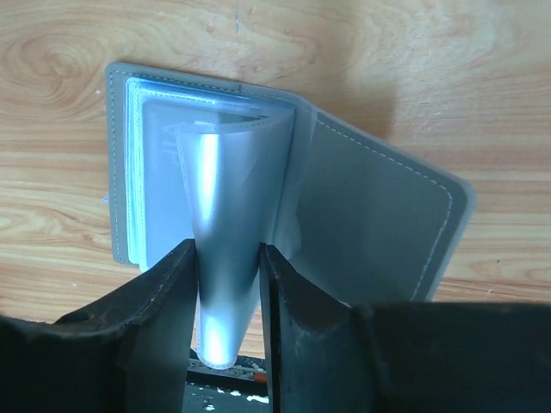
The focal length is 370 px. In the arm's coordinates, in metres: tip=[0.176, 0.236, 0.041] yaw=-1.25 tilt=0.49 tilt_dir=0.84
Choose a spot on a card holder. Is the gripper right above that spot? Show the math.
Card holder: pixel (242, 169)
Where the gripper would land: (227, 249)
Error right in the picture ≈ 0.008 m
Error up in the picture ≈ 0.036 m
Picture right, in the arm's axes = (cos(yaw), sin(yaw)) = (cos(-1.25), sin(-1.25)) = (0.315, -0.949)
Picture up, in the arm's axes = (-sin(yaw), cos(yaw)) = (0.949, 0.315)
Move = error right · picture right + error up · picture up = 0.008 · (0.315, -0.949) + 0.036 · (0.949, 0.315) = (0.037, 0.004) m
New position = tip + move = (0.176, 0.236) + (0.037, 0.004) = (0.213, 0.240) m
Distance to move = √(0.037² + 0.004²) = 0.037 m
Lined up (within 0.02 m)? 0.037 ≥ 0.02, so no
